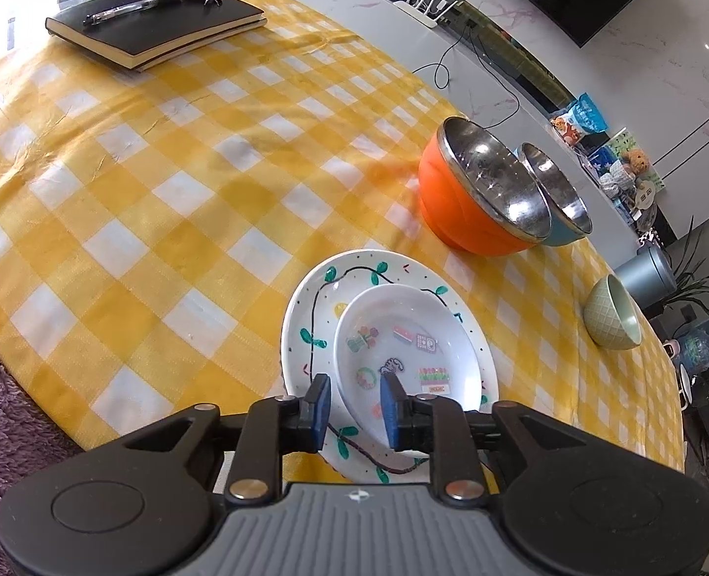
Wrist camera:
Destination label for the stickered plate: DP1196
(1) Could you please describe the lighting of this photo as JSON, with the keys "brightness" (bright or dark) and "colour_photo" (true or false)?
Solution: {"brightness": "bright", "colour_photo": true}
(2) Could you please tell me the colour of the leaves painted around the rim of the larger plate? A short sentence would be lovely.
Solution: The painted leaves are green.
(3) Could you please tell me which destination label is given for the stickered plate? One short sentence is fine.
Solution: The destination label given for the stickered plate is DP1196.
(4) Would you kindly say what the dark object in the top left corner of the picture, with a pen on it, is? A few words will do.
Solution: A black notebook
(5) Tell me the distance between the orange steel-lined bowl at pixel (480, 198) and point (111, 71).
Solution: 12.2 in
